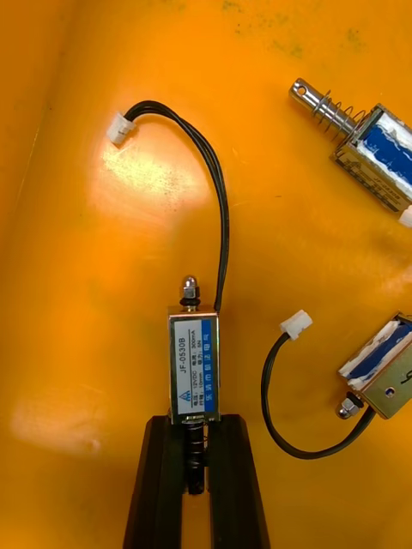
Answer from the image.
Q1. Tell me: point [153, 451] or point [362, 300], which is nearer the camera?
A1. point [153, 451]

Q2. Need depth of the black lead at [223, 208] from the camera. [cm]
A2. 10.7

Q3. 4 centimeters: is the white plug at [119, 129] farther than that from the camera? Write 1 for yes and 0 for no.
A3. 1

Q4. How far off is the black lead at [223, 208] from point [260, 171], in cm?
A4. 1.7

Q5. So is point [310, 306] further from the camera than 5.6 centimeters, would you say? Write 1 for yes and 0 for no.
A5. 1

